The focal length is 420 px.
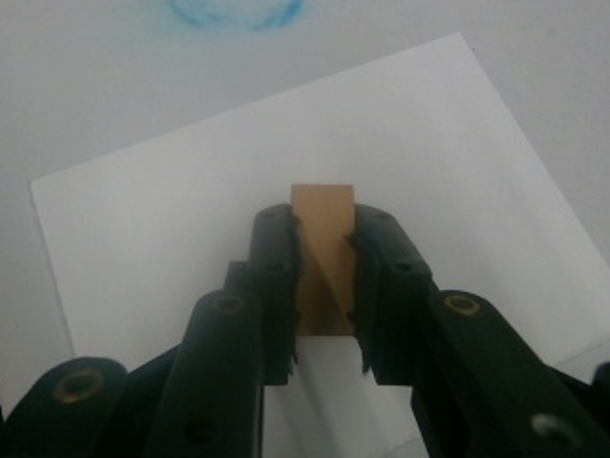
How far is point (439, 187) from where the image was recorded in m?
0.127

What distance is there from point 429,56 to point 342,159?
0.050 meters

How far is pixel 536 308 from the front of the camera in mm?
119

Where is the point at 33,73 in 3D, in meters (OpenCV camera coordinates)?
(-0.087, -0.050, 0.128)

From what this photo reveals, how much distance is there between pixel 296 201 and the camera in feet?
0.318

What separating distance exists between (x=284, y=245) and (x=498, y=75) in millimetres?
103

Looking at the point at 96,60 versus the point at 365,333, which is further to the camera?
the point at 96,60

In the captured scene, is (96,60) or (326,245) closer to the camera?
(326,245)

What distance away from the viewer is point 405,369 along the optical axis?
8.0 cm

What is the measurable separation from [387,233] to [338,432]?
0.055 metres

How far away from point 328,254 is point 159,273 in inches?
1.96

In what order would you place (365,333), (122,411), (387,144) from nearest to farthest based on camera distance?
(122,411), (365,333), (387,144)

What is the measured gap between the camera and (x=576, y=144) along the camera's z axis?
135 mm

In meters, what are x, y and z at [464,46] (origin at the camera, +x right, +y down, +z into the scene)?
(0.054, -0.062, 0.143)

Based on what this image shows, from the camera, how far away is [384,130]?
0.430 ft

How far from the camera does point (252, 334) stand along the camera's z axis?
0.065 meters

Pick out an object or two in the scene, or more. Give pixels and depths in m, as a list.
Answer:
- white sheet (170,220): 0.118 m
- small tan block (323,258): 0.095 m

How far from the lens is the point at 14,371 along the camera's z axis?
104 mm
